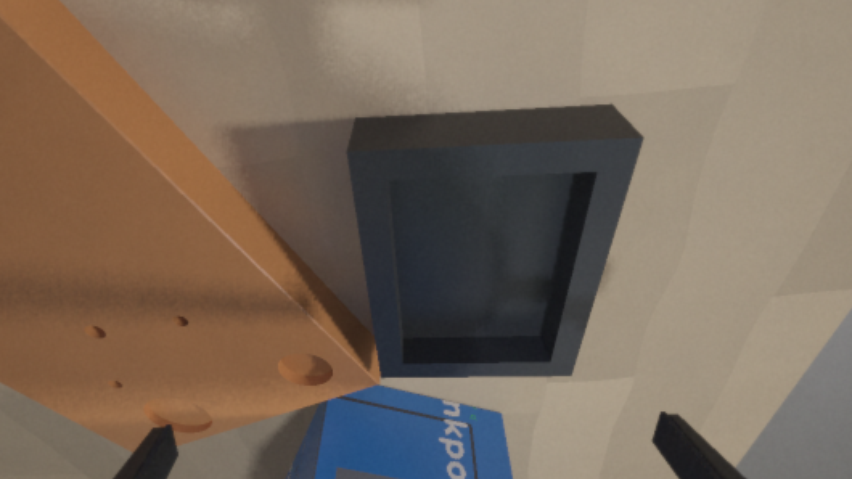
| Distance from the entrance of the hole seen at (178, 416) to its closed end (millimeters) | 4 millimeters |
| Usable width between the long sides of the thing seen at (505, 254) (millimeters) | 52 millimeters |
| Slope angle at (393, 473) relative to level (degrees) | 90 degrees |
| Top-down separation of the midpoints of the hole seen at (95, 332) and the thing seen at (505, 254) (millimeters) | 135 millimeters |
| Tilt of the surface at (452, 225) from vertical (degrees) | 90 degrees |
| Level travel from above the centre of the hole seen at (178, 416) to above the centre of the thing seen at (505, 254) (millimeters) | 147 millimeters |
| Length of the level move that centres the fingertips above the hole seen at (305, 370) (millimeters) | 60 millimeters |
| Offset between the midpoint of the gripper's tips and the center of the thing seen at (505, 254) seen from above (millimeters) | 19 millimeters |
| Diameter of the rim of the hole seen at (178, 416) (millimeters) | 29 millimeters |
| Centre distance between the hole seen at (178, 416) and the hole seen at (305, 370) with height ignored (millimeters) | 70 millimeters |
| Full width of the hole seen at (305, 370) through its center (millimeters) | 21 millimeters |
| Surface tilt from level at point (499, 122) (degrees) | 90 degrees |
